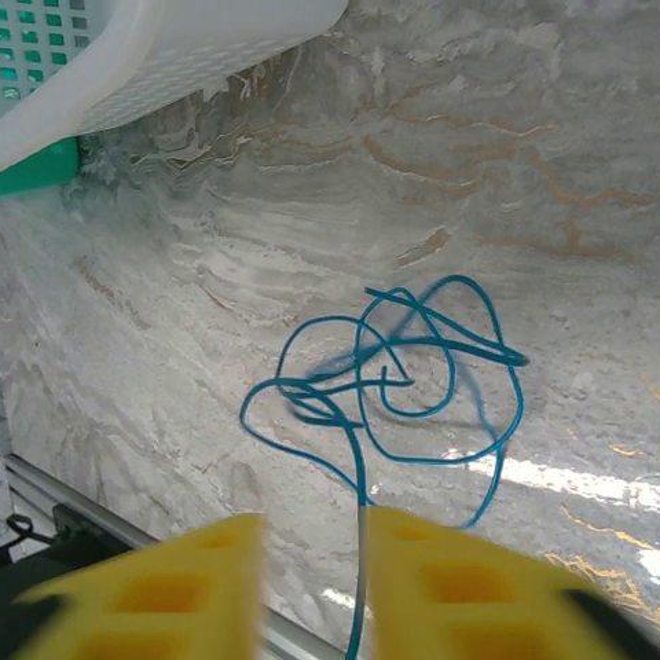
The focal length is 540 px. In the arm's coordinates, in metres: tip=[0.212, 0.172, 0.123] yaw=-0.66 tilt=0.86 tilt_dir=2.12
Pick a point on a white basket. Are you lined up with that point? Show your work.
White basket: pixel (10, 76)
Where the gripper would land if lowered straight down: (569, 399)
Offset right in the picture ~ -0.281 m
Offset up in the picture ~ 0.145 m
Picture right, in the arm's axes = (cos(yaw), sin(yaw)) = (cos(-0.66), sin(-0.66)) = (0.790, -0.613)
Picture up, in the arm's axes = (-sin(yaw), cos(yaw)) = (0.613, 0.790)
Move = offset right * picture right + offset up * picture up = -0.281 * (0.790, -0.613) + 0.145 * (0.613, 0.790) = (-0.133, 0.287) m
Goal = tip + move = (0.212, 0.172) + (-0.133, 0.287) = (0.079, 0.459) m
Length of the move = sqrt((-0.133)**2 + 0.287**2) = 0.316 m
Lined up (within 0.02 m)? 0.316 >= 0.02, so no
